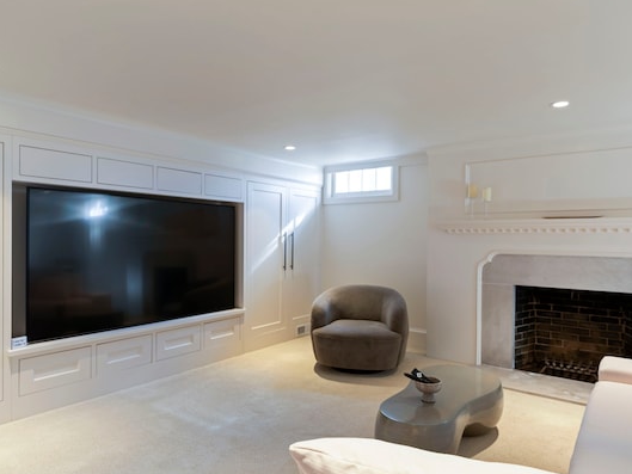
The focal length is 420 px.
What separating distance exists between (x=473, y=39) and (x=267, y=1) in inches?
41.8

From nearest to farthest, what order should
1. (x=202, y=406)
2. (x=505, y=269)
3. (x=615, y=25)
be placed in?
(x=615, y=25), (x=202, y=406), (x=505, y=269)

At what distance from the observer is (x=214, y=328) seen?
4.59 meters

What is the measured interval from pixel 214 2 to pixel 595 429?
2.56m

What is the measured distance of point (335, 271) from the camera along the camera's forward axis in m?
5.93

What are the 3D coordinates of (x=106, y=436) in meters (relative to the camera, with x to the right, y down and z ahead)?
(-1.42, 1.36, 2.86)

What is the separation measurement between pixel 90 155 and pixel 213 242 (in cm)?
151

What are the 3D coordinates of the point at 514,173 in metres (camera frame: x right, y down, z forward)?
(2.03, -0.65, 4.26)

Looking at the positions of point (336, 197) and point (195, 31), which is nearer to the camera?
point (195, 31)

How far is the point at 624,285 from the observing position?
12.2 ft

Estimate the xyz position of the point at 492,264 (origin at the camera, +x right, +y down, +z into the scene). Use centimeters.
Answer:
(188, 29, 443)

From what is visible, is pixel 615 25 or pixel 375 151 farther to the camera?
pixel 375 151

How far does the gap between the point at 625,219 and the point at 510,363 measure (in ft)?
5.78

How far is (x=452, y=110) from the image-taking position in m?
3.31

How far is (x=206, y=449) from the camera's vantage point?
8.74ft

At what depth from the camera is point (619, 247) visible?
3678 mm

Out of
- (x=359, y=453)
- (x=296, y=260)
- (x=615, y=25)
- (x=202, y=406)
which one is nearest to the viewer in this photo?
(x=359, y=453)

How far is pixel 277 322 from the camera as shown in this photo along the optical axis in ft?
17.7

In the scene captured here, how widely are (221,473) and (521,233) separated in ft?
11.4

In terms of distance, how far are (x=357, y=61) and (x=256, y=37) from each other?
605mm

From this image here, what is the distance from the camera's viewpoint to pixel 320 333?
4246 mm

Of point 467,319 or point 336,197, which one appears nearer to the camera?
point 467,319

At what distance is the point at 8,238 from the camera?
311cm
